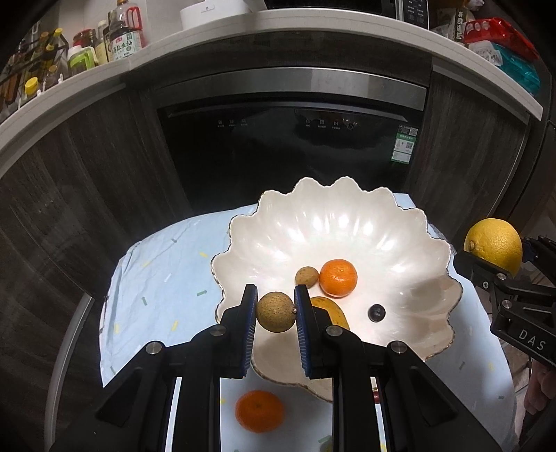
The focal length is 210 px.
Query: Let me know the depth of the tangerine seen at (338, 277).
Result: About 23 centimeters.
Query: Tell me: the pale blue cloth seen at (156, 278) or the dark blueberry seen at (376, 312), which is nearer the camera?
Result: The dark blueberry.
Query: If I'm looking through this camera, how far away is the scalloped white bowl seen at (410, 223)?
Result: About 26 centimeters.
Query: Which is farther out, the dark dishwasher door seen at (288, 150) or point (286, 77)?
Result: The dark dishwasher door seen at (288, 150).
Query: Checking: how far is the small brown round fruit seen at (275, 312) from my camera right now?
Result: About 10 centimeters.
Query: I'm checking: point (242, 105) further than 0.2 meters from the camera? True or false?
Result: True.
